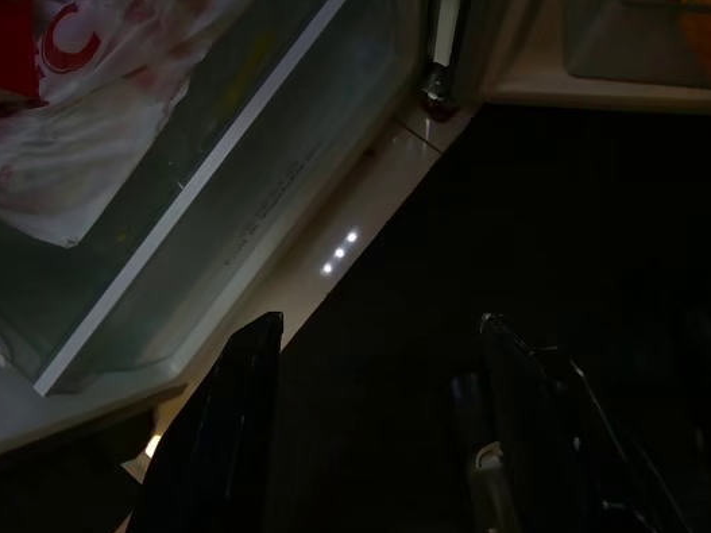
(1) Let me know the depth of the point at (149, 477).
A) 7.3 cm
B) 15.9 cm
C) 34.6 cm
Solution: A) 7.3 cm
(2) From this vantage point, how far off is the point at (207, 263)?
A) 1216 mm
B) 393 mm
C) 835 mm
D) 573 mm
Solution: D) 573 mm
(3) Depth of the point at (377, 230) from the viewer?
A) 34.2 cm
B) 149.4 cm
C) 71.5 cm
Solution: C) 71.5 cm
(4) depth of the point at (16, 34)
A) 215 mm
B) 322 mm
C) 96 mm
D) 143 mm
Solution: B) 322 mm
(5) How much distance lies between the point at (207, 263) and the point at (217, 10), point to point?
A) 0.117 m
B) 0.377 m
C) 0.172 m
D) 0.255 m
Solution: D) 0.255 m
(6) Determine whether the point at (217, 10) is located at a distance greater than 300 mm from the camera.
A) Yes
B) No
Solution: A) Yes
